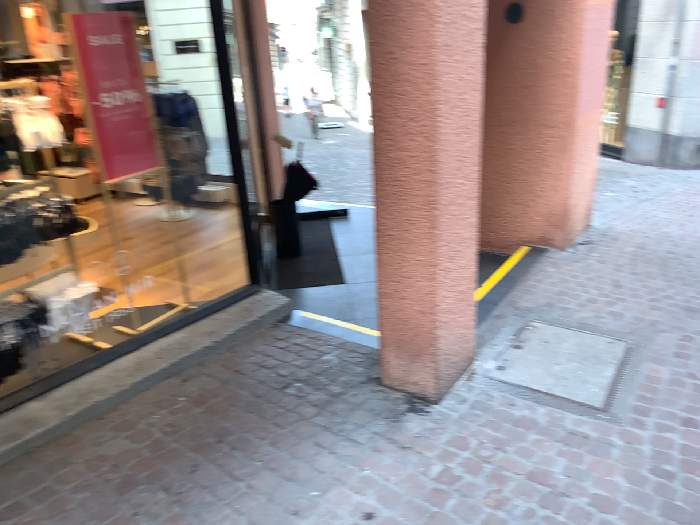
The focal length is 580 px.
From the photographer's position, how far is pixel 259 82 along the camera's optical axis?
328 cm

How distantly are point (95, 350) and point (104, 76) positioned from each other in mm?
1338

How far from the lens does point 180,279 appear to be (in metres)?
4.87

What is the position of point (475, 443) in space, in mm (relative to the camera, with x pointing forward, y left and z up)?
(2383, -542, -741)

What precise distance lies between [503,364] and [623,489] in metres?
0.99

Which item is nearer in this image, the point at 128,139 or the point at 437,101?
the point at 437,101

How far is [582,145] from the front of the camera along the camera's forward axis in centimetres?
444

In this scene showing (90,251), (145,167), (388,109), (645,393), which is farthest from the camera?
(90,251)

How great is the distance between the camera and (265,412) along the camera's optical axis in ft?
8.50

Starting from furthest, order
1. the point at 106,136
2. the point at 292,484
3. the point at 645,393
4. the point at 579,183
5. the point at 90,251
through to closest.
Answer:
the point at 579,183 > the point at 90,251 > the point at 106,136 > the point at 645,393 > the point at 292,484

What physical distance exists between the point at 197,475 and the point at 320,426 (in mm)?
553

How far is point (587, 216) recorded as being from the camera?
4.78 metres

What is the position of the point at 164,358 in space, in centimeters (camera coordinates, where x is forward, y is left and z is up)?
(288, 89, -47)

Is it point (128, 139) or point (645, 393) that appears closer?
point (645, 393)

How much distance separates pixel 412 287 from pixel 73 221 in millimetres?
1662

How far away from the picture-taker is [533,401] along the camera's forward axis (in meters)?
2.68

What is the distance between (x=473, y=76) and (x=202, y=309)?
2.10 metres

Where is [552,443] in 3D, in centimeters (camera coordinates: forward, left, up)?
(238, -86, -74)

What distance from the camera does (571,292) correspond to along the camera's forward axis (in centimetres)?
389

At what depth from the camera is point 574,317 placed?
353cm

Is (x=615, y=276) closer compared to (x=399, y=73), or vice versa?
(x=399, y=73)

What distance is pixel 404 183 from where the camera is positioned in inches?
94.6

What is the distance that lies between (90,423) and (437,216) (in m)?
1.70
